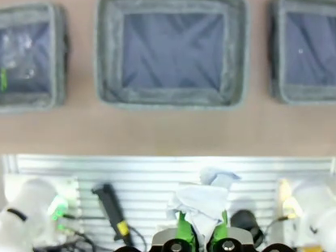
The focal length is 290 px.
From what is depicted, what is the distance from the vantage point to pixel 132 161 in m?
0.817

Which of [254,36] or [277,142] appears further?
[277,142]

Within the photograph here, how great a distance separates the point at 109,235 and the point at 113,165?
0.221 meters

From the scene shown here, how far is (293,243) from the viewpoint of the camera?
2.673 feet

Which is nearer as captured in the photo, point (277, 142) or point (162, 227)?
point (277, 142)

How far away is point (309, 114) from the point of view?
24.81 inches

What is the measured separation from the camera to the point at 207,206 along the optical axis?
14.6cm

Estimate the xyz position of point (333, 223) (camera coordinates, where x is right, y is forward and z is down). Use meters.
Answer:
(0.394, 0.607, 0.232)

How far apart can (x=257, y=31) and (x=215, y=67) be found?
0.124m

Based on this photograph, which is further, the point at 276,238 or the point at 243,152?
the point at 276,238

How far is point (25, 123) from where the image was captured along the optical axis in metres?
0.650

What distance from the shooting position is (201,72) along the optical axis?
613 millimetres

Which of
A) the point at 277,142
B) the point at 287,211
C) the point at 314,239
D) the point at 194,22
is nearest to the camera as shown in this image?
the point at 194,22

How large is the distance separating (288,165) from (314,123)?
0.209 m

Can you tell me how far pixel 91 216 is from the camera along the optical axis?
2.753ft

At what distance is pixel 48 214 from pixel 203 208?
0.731 metres

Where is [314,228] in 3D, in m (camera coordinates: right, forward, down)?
(0.373, 0.667, 0.261)

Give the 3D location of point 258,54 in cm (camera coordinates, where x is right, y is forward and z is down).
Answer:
(19.2, 60.5, -15.3)

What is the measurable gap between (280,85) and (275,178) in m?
0.373

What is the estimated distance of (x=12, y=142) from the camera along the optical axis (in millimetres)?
660

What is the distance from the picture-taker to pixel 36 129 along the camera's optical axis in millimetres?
652

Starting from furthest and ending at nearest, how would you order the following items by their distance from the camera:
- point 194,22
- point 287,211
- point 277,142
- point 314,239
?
point 287,211, point 314,239, point 277,142, point 194,22

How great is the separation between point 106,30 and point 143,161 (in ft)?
1.247
